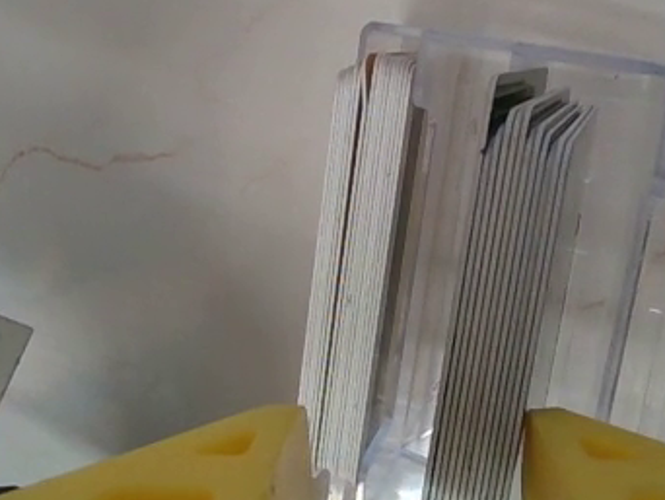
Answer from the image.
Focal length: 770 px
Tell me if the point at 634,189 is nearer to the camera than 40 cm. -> yes
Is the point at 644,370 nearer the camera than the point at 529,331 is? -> no
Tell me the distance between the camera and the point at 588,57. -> roughly 16.8 cm
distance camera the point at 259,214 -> roughly 22.7 cm
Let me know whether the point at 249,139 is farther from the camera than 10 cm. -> yes
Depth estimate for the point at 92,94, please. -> roughly 25.2 cm
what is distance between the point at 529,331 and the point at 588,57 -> roughly 10.1 cm
